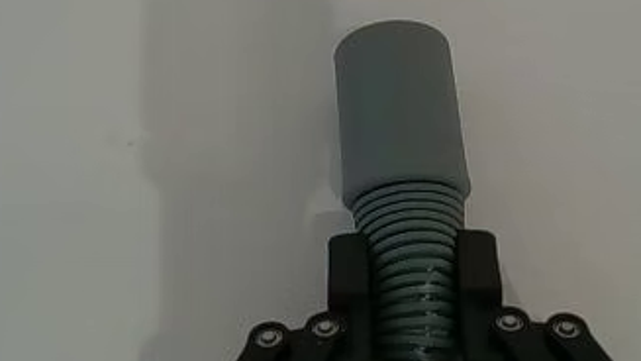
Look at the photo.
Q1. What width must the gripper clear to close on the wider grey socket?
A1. 28 mm

